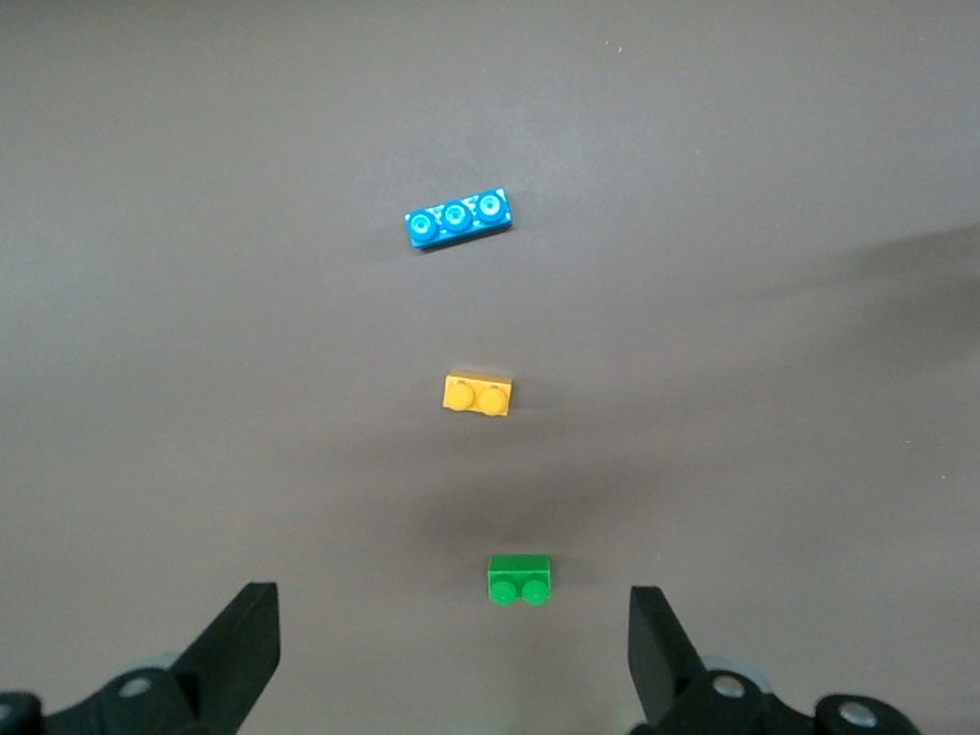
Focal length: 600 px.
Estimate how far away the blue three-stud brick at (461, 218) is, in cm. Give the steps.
Physical size ≈ 9.4 cm
Edges: (409, 233), (509, 206)
Apparent size = √((509 − 409)² + (233 − 206)²) = 104 px
Depth = focal length × physical size ÷ apparent size = 600 × 9.4 ÷ 104 = 54.2 cm
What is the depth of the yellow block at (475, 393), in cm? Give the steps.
Physical size ≈ 6.3 cm
Edges: (444, 389), (509, 398)
Apparent size = √((509 − 444)² + (398 − 389)²) = 66 px
Depth = focal length × physical size ÷ apparent size = 600 × 6.3 ÷ 66 = 57.3 cm
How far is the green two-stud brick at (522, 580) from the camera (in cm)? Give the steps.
Physical size ≈ 6.3 cm
Edges: (487, 580), (550, 580)
Apparent size = 550 − 487 = 63 px
Depth = focal length × physical size ÷ apparent size = 600 × 6.3 ÷ 63 = 60.0 cm
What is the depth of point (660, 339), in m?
0.589
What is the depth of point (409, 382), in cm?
60.3
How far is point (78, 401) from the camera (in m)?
0.616
